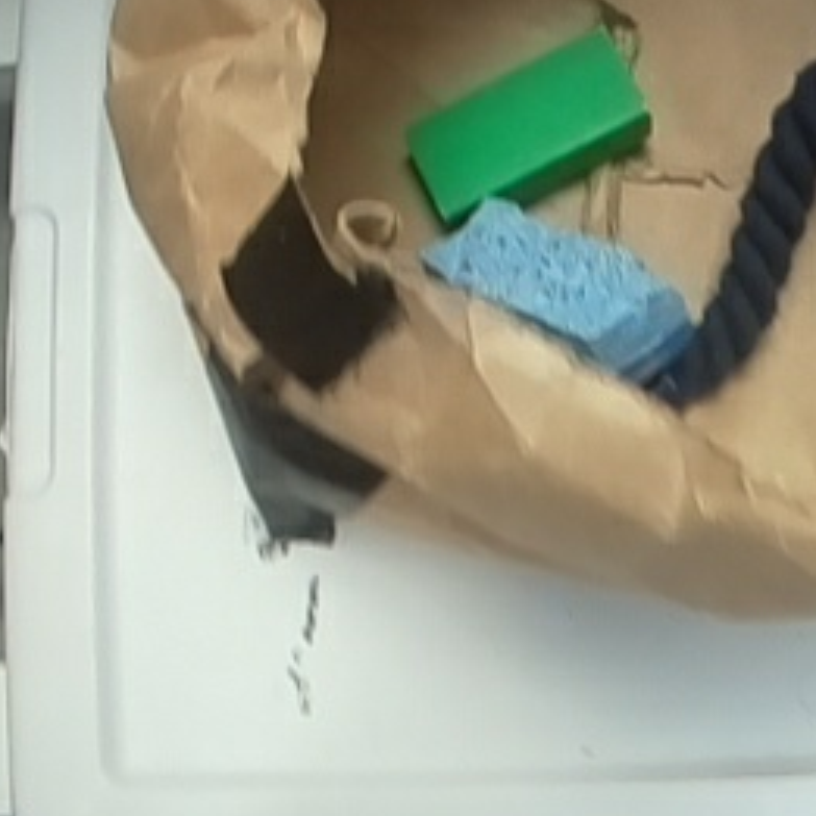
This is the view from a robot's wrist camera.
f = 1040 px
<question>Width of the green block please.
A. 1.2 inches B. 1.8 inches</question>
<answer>A</answer>
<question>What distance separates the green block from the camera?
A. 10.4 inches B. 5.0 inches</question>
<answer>A</answer>
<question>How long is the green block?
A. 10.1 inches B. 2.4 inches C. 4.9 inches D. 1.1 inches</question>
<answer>B</answer>
